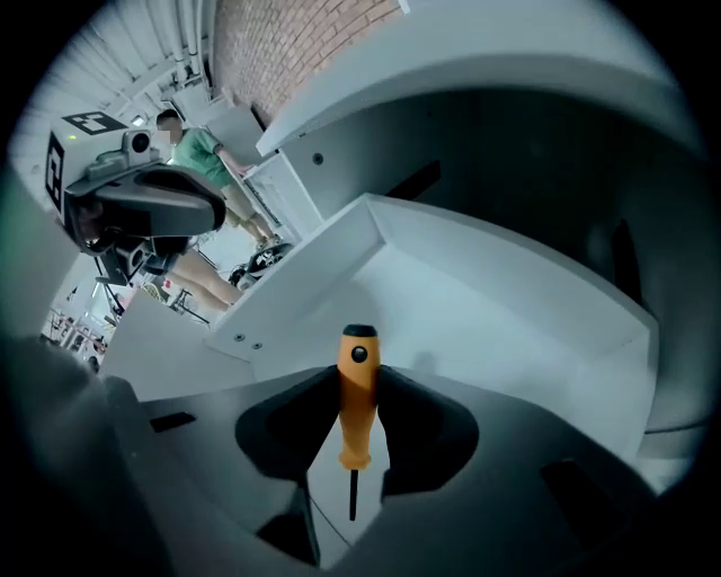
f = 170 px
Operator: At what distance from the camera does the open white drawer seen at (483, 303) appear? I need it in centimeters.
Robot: 16.3 cm
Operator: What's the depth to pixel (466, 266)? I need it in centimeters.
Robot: 16.4 cm
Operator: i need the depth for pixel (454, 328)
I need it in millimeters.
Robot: 162 mm
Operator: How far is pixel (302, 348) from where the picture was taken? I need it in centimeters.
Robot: 20.9 cm
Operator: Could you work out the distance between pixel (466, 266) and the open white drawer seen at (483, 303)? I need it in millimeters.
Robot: 46 mm
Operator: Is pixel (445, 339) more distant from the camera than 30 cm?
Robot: no
